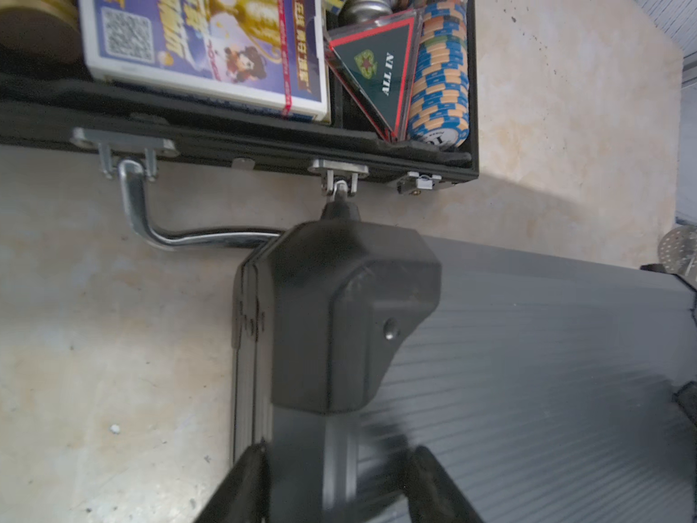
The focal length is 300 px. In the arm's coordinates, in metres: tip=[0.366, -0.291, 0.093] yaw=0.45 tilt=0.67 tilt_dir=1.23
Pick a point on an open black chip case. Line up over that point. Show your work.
Open black chip case: at (213, 140)
Spot straight below the gripper: (323, 447)
Offset right in the picture: about -0.023 m
Offset up in the picture: about 0.103 m
Picture right, in the arm's axes = (cos(yaw), sin(yaw)) = (cos(0.45), sin(0.45)) = (0.900, 0.435)
Picture up, in the arm's axes = (-sin(yaw), cos(yaw)) = (-0.435, 0.900)
Move = offset right * picture right + offset up * picture up = -0.023 * (0.900, 0.435) + 0.103 * (-0.435, 0.900) = (-0.066, 0.083) m
New position = tip + move = (0.366, -0.291) + (-0.066, 0.083) = (0.300, -0.208) m
Distance to move = sqrt((-0.066)^2 + 0.083^2) = 0.106 m
Already lined up (within 0.02 m)? 0.106 >= 0.02, so no
